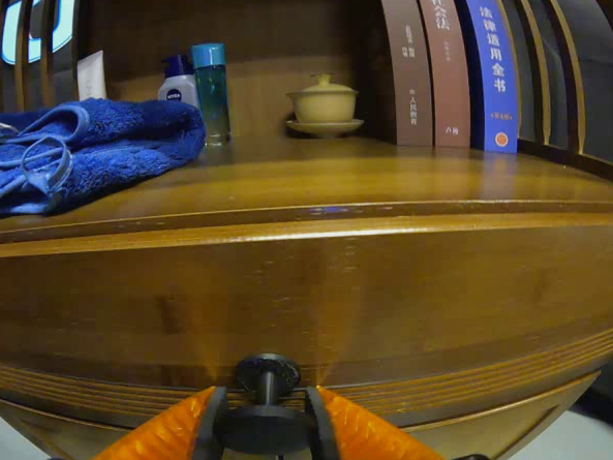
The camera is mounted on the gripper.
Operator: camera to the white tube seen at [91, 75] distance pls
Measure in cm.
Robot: Roughly 31.8cm
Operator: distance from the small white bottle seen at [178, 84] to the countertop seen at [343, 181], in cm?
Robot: Roughly 31.7cm
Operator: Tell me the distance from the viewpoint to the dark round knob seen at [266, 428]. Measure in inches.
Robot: Roughly 3.6in
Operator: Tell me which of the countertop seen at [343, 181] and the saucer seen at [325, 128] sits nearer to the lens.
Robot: The countertop
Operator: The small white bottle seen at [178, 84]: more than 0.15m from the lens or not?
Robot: Yes
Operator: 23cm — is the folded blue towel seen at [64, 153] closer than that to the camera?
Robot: Yes
